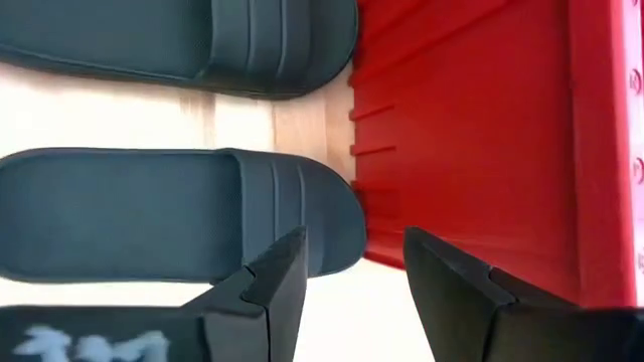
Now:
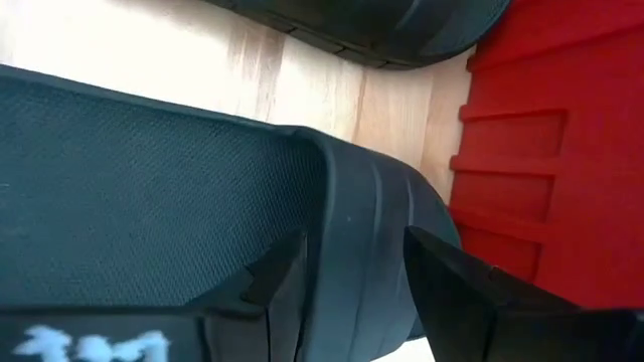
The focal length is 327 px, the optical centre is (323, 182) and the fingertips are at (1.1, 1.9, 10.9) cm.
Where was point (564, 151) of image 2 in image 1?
[399, 129]
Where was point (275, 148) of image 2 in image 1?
[216, 164]
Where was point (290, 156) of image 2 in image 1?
[225, 167]
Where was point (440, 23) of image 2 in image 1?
[305, 68]
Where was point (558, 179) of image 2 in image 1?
[398, 147]
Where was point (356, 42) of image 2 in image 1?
[256, 90]
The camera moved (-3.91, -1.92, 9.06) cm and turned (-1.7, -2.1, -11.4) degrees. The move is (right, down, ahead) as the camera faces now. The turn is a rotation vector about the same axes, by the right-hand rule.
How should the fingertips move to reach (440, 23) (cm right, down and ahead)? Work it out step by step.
In image 1: (305, 68)
Lens distortion: small
Without the rotation = (305, 68) rotated by (1.7, 2.1, 11.4) degrees = (341, 57)
Shift in x = 341 - 440 = -99 px
Pixels from centre = 341 - 323 = 18 px
Depth = (focal length * move right - pixels from centre * move ahead) / shift = (327 * (-3.91) - 18 * 9.06) / (-99) = (-1278.57 - 163.08) / (-99) = -1441.65 / (-99) = 14.6 cm
Right of the camera = (x - centre x) * depth / focal length = (440 - 323) * 14.6 / 327 = 5.2 cm
Down from the camera = (y - centre y) * depth / focal length = (23 - 182) * 14.6 / 327 = -7.1 cm
Offset = (right, down, depth) - fingertips = (5.2, -7.1, 14.6) - (1.1, 1.9, 10.9) = (4.1, -9.0, 3.7) cm
Would closing now pinch that exact spot? no
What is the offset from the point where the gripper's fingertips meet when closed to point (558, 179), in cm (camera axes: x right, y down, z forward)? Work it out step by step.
In image 1: (398, 147)
Lens distortion: small
Without the rotation = (398, 147) rotated by (1.7, 2.1, 11.4) degrees = (417, 154)
Shift in x = 417 - 558 = -141 px
Pixels from centre = 417 - 323 = 94 px
Depth = (focal length * move right - pixels from centre * move ahead) / shift = (327 * (-3.91) - 94 * 9.06) / (-141) = (-1278.57 - 851.64) / (-141) = -2130.21 / (-141) = 15.1 cm
Right of the camera: about 11.0 cm
Down from the camera: about -0.2 cm
Offset = (right, down, depth) - fingertips = (11.0, -0.2, 15.1) - (1.1, 1.9, 10.9) = (9.9, -2.1, 4.2) cm
Would closing now pinch that exact spot? no
